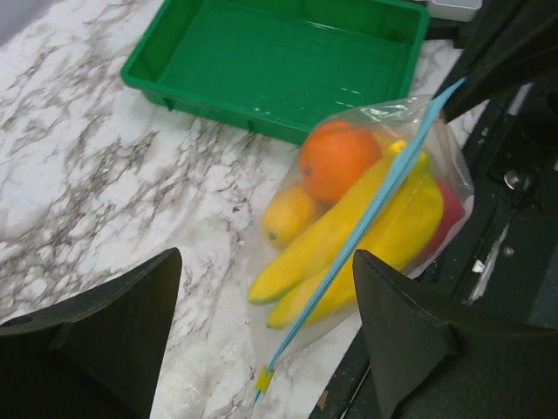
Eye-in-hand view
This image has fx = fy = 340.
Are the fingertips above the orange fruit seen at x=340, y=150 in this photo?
No.
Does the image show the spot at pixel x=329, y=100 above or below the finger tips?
Above.
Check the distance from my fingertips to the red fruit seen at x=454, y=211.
16.1 cm.
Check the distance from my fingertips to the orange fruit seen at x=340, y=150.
15.2 cm.
